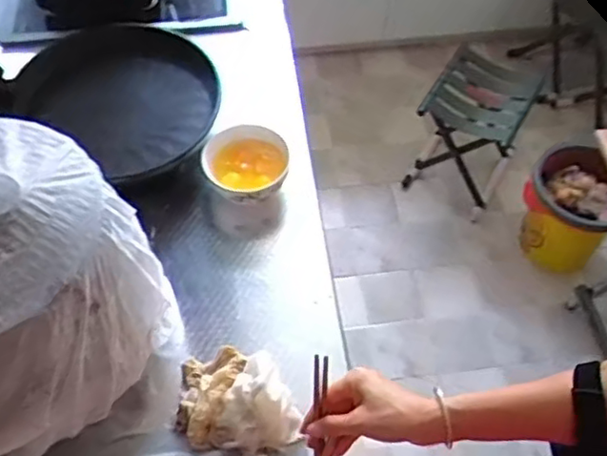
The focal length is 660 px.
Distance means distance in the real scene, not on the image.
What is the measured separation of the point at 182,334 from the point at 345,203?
44.46 inches

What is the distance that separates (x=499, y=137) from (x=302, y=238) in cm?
96.5

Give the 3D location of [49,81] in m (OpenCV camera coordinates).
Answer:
(-0.406, -0.233, 1.059)

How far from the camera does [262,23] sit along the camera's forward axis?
127.1cm

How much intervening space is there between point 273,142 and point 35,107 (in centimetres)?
40.3

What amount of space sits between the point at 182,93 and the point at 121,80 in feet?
0.33

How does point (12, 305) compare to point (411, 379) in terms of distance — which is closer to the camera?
point (12, 305)

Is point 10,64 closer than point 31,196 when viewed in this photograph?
No

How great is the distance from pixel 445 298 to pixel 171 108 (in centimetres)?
103.9

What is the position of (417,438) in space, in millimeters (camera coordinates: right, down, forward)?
(103, 190, 588)

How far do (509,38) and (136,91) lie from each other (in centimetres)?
159.4

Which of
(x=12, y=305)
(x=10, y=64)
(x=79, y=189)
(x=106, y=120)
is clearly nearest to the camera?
(x=12, y=305)

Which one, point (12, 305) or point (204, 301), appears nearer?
point (12, 305)

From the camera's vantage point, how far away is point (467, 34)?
2.28 metres

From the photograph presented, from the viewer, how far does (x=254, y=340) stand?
92.8 centimetres

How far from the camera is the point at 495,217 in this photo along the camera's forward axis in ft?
6.37

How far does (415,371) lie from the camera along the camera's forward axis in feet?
5.73

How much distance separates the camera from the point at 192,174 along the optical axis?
3.509 ft

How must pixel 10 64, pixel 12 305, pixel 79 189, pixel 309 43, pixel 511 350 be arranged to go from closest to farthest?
pixel 12 305
pixel 79 189
pixel 10 64
pixel 511 350
pixel 309 43

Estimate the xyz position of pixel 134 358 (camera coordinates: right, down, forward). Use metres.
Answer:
(-0.202, 0.156, 0.790)

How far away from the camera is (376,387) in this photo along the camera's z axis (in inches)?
23.78

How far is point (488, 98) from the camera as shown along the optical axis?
1712mm

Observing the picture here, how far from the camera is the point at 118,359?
762mm
